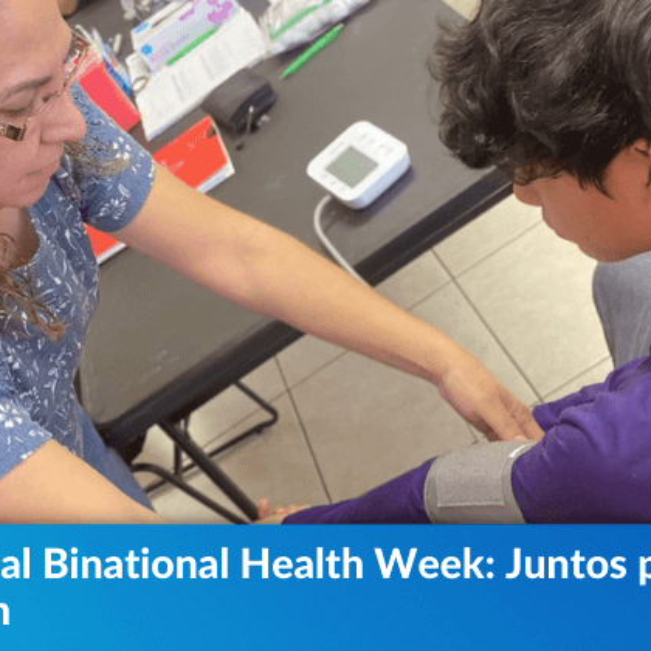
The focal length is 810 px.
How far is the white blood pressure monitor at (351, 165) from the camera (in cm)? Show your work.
Edges: (331, 195), (392, 135)
Real size ≈ 13.0 cm
Size in pixels = sqrt((392 - 331)^2 + (195 - 135)^2) = 86 px
Distance from the camera = focal length * real size / size in pixels = 810 * 13.0 / 86 = 122.4 cm
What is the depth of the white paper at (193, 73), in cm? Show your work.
Edges: (140, 116), (258, 26)
Real size ≈ 28.1 cm
Size in pixels = sqrt((258 - 140)^2 + (116 - 26)^2) = 148 px
Distance from the camera = focal length * real size / size in pixels = 810 * 28.1 / 148 = 153.8 cm
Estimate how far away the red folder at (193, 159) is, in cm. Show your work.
Edges: (155, 160), (212, 118)
Real size ≈ 12.1 cm
Size in pixels = sqrt((212 - 155)^2 + (160 - 118)^2) = 71 px
Distance from the camera = focal length * real size / size in pixels = 810 * 12.1 / 71 = 138.0 cm
